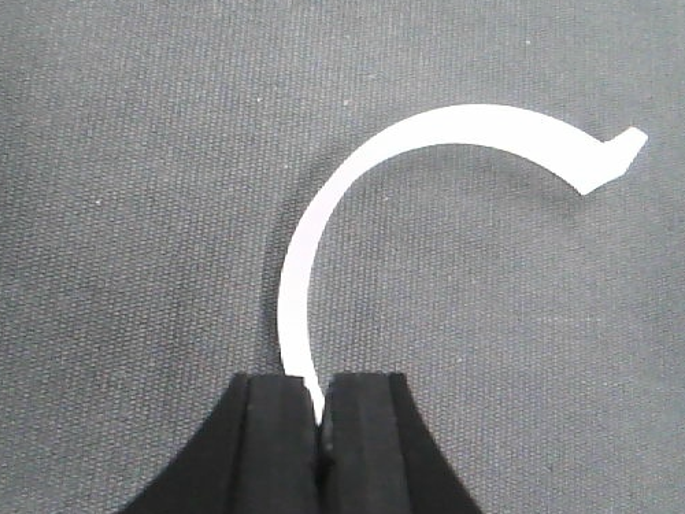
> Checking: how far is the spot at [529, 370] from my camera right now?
~25.9 centimeters
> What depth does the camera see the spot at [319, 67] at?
~25.3 centimeters
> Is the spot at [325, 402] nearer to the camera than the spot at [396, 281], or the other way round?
the spot at [325, 402]
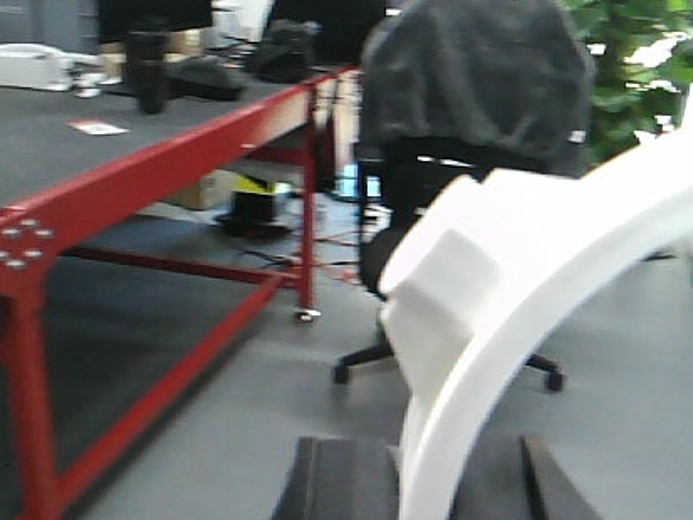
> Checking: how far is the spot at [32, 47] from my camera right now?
~202.2 centimeters
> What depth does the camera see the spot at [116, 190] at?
~141.5 centimeters
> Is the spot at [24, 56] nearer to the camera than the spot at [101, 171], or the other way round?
the spot at [101, 171]
